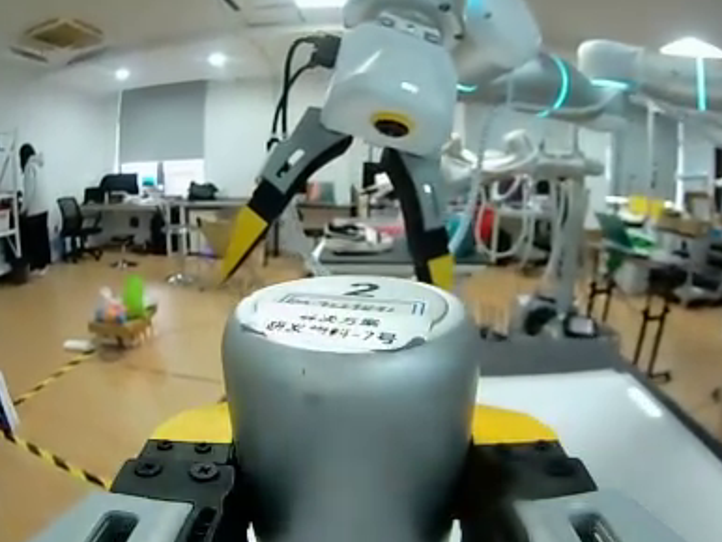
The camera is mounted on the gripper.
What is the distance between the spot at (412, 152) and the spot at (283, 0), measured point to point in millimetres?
Best guess: 3418 millimeters.

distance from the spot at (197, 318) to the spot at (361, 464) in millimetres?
Just about 3103 millimeters.

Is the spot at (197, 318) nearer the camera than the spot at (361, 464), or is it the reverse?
I'd say the spot at (361, 464).

